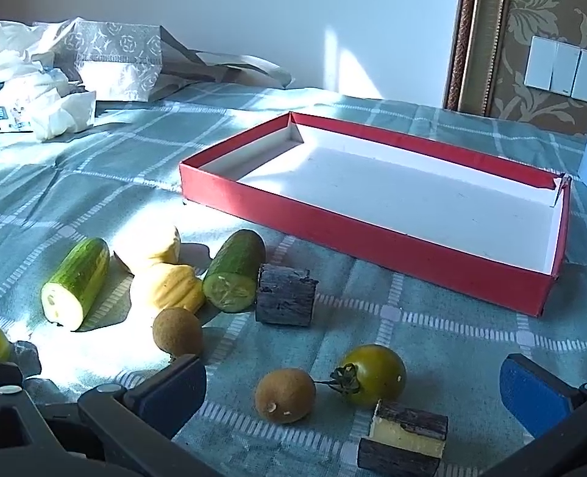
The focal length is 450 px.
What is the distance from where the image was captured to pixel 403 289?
307 millimetres

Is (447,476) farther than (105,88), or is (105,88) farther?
(105,88)

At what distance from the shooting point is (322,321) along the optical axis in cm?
28.2

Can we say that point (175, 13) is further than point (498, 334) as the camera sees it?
Yes

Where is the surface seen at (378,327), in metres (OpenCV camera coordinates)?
(0.052, 0.055, 0.276)

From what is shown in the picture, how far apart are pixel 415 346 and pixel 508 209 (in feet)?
0.681

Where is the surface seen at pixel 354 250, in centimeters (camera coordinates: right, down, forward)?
(4.4, 0.9, 32.9)

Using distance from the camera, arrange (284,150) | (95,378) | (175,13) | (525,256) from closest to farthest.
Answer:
(95,378)
(525,256)
(284,150)
(175,13)

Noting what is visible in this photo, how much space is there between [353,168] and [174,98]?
349 millimetres

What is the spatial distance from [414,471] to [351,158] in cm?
36.3

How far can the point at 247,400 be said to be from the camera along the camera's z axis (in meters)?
0.229

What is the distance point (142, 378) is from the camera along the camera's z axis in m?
0.235

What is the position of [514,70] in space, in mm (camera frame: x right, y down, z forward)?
(363, -288, 667)

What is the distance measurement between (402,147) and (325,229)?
7.33 inches

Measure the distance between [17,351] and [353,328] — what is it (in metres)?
0.208

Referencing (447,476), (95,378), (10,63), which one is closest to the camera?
(447,476)

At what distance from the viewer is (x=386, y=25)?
2.536 feet

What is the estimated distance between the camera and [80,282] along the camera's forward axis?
27.0 cm

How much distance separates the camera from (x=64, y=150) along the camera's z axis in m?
0.507

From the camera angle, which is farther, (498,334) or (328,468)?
(498,334)

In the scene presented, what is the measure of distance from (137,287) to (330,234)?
143 millimetres

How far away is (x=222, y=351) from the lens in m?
0.261

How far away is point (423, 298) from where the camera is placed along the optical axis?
29.9 centimetres
